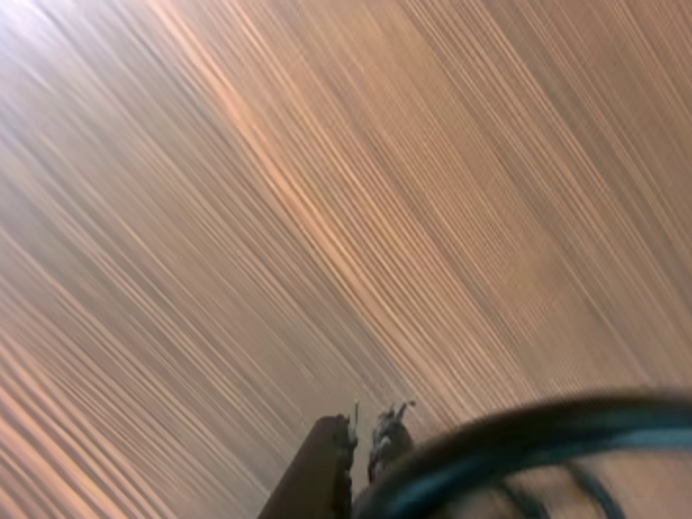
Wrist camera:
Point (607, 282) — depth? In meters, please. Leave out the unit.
0.337
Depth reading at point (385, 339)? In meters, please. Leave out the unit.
0.305
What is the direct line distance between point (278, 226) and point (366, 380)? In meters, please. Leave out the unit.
0.085
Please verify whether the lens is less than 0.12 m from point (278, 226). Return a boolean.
False
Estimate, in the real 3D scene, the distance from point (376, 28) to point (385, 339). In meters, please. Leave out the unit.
0.146
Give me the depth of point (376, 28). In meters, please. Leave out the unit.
0.285
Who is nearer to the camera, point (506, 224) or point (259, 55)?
point (259, 55)
